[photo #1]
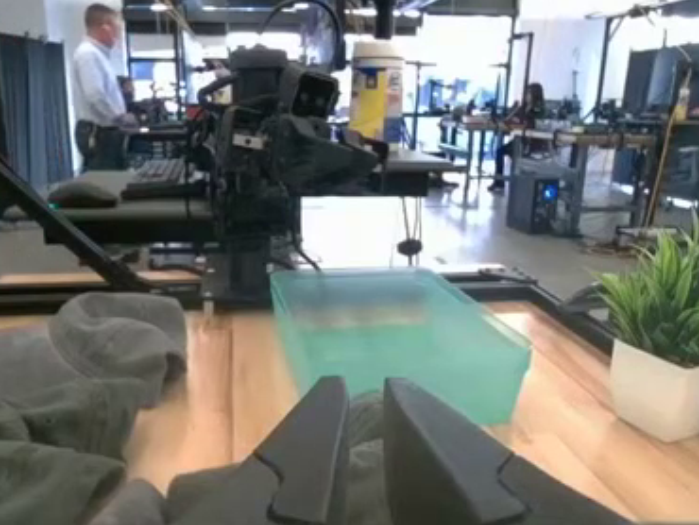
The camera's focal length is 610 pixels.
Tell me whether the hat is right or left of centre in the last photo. left
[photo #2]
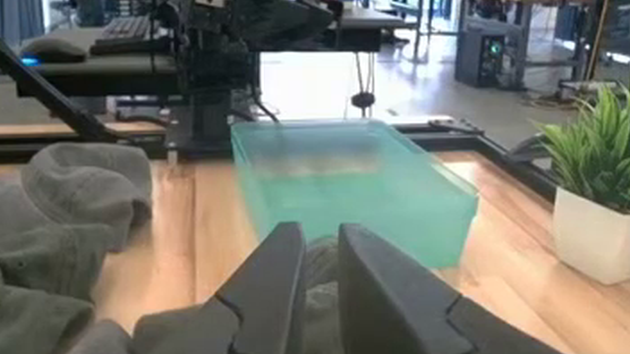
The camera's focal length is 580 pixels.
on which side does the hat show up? left
